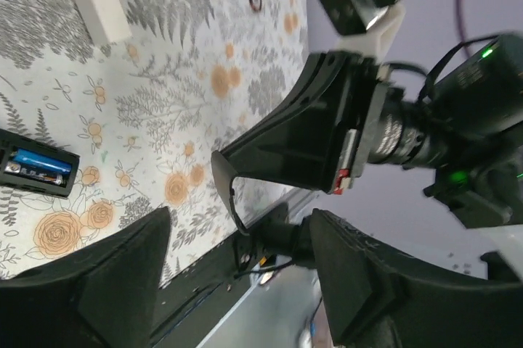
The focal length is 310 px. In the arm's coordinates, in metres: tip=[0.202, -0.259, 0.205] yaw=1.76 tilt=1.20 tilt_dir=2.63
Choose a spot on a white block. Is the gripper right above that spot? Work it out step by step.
White block: pixel (111, 21)
Where the gripper would land: (41, 190)
Error right in the picture ≈ 0.055 m
Error up in the picture ≈ 0.145 m
Picture right, in the arm's axes = (cos(yaw), sin(yaw)) = (cos(1.76), sin(1.76)) = (-0.188, 0.982)
Picture up, in the arm's axes = (-sin(yaw), cos(yaw)) = (-0.982, -0.188)
Move = error right × picture right + error up × picture up = 0.055 × (-0.188, 0.982) + 0.145 × (-0.982, -0.188) = (-0.153, 0.027) m
New position = tip + move = (0.202, -0.259) + (-0.153, 0.027) = (0.049, -0.232) m
Distance to move = √((-0.153)² + 0.027²) = 0.155 m
Lined up (within 0.02 m)? 0.155 ≥ 0.02, so no
